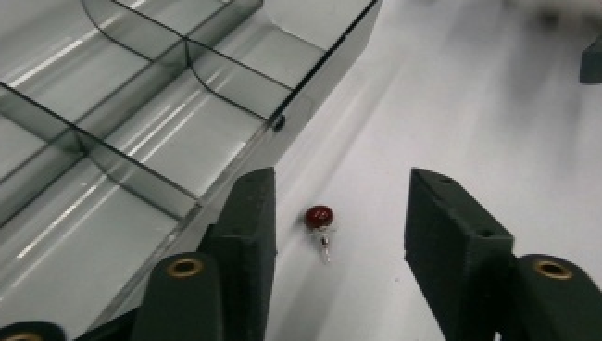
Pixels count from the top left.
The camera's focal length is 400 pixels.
Depth-wise, of point 530,110 and the short metal pin at 319,221, the nearer is the short metal pin at 319,221.
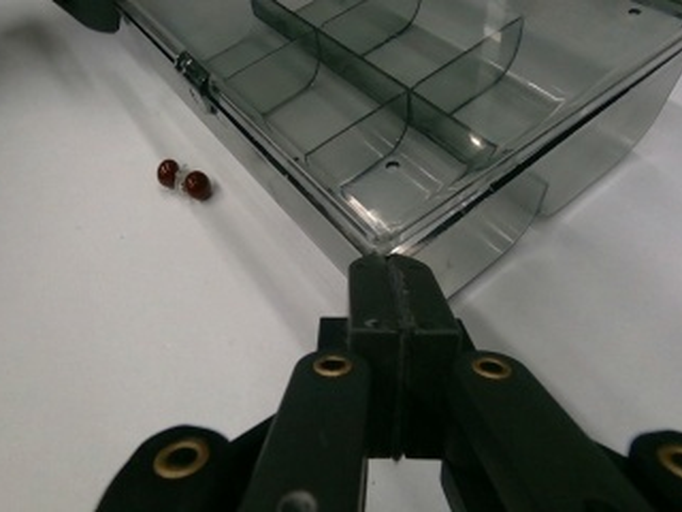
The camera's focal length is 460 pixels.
Depth-wise, of the beads at 184,180 and point 376,259, the nearer is point 376,259.
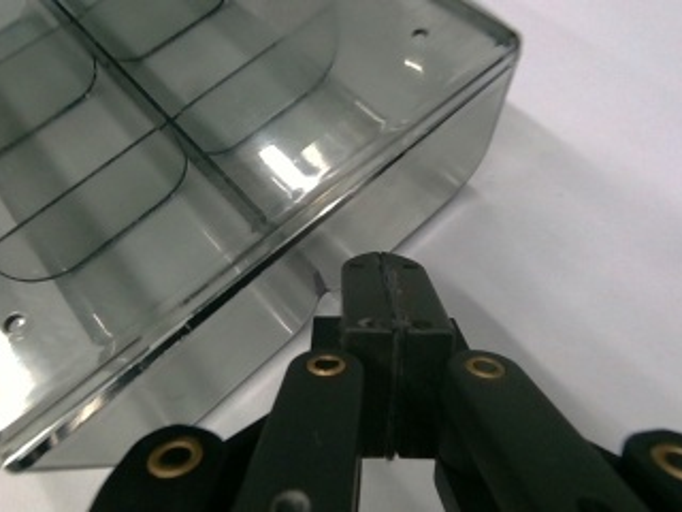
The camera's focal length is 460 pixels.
Depth-wise, of point 567,329 and the box at 145,161, the nearer is point 567,329.
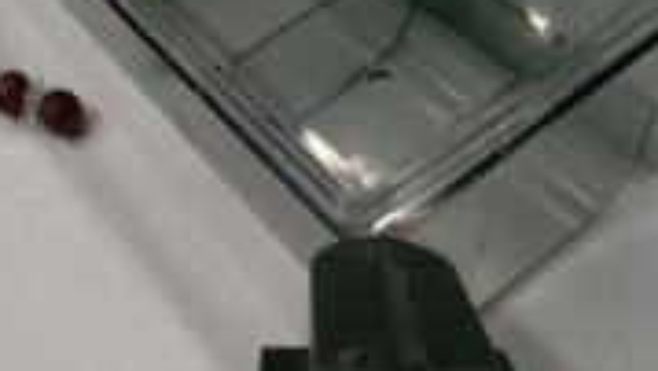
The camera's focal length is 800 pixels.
Depth-wise, of point 520,174 and the beads at 9,93, the nearer is point 520,174.
